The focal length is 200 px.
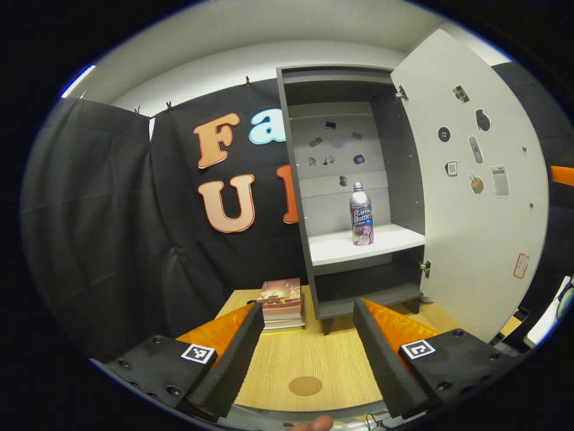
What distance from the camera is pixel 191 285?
39.34 inches

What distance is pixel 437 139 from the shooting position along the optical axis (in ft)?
1.043

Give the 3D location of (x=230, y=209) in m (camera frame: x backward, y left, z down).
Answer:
(-0.985, 0.297, -0.034)

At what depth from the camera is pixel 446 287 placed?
0.329m

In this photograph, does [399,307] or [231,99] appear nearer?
[399,307]

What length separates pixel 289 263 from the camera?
1.013 metres

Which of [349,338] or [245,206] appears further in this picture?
[245,206]

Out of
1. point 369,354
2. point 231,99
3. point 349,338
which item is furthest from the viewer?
point 231,99

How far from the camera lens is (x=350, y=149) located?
0.712m

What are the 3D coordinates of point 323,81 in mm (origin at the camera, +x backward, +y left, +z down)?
(-429, -90, -447)

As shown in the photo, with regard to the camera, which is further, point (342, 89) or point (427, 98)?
point (342, 89)

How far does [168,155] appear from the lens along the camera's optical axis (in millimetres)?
931

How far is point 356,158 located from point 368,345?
0.757 meters

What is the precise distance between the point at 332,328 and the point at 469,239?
0.566 m

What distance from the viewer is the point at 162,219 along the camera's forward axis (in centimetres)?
92.7

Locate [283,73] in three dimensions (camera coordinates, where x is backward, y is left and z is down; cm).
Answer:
(-41.1, 2.6, -46.1)

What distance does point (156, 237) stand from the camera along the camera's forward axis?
2.877 feet

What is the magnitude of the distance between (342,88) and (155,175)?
3.399 ft

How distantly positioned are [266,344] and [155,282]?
0.685 meters

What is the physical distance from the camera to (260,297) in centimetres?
70.3

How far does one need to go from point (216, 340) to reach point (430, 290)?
0.574 meters

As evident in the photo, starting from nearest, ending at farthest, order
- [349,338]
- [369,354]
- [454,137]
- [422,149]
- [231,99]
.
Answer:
[369,354], [454,137], [422,149], [349,338], [231,99]

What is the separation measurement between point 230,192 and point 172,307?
0.814 metres
